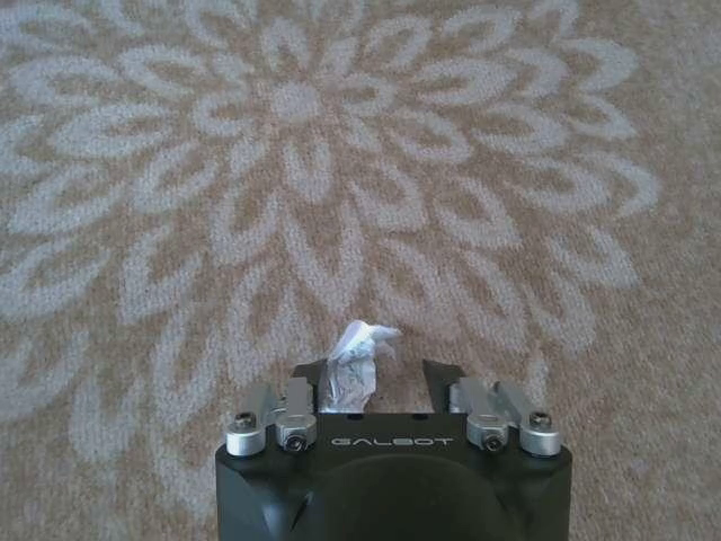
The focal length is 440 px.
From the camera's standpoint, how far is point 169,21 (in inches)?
11.02

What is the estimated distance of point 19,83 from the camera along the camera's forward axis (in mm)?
261

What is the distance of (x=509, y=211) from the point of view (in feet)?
0.856

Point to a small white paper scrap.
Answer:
(355, 365)

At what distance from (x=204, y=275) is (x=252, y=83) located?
0.410 feet

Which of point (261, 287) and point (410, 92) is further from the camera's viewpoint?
point (410, 92)

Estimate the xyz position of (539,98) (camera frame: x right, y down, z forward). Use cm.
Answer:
(12.0, -11.4, 28.4)

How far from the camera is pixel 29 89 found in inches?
10.24

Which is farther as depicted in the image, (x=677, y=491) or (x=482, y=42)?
(x=482, y=42)

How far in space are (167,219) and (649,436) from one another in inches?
11.19

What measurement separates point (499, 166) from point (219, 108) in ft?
0.570

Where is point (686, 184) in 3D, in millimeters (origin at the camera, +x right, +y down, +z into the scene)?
(209, -56, 274)

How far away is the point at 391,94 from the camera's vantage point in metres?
0.277

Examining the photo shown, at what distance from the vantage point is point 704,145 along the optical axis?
0.929 feet

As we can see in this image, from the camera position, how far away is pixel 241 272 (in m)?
0.238

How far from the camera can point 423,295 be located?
243 millimetres

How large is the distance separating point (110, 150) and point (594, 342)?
29.5 cm

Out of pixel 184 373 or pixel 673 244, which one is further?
pixel 673 244
